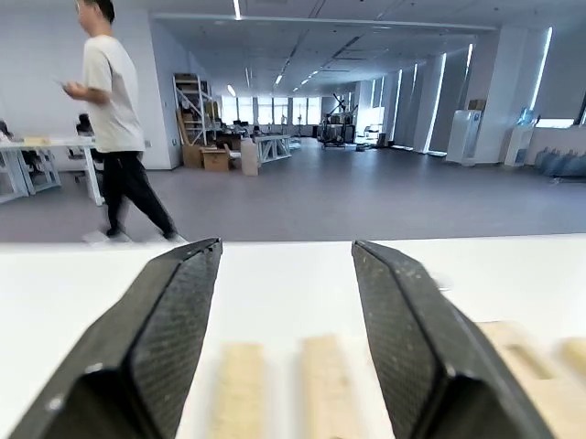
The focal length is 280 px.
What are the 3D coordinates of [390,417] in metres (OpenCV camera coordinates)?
(0.024, 0.044, 0.067)

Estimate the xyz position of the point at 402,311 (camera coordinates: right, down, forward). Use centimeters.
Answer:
(2.4, 1.7, 6.2)

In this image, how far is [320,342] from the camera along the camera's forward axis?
24.7 centimetres

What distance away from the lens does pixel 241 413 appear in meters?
0.188

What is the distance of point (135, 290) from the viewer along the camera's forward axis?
62 millimetres

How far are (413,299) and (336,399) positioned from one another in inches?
6.77

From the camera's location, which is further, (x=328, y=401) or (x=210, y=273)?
(x=328, y=401)

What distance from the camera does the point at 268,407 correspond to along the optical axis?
0.214 m

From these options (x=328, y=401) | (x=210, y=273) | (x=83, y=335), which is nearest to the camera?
(x=83, y=335)

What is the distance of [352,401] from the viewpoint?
196 millimetres

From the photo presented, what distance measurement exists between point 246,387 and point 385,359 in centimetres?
17.0

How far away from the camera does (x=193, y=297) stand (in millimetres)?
74

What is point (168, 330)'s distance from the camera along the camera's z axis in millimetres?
61

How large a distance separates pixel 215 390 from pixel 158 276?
202 mm

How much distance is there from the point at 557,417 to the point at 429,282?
0.215 m

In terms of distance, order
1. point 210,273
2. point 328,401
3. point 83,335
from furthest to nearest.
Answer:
1. point 328,401
2. point 210,273
3. point 83,335

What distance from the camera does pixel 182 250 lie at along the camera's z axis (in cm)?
7.9

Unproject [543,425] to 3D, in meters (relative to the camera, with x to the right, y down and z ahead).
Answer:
(0.039, 0.030, 0.042)

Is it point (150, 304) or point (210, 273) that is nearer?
point (150, 304)

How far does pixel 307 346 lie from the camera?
0.244 metres

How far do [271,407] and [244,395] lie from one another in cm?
2.9
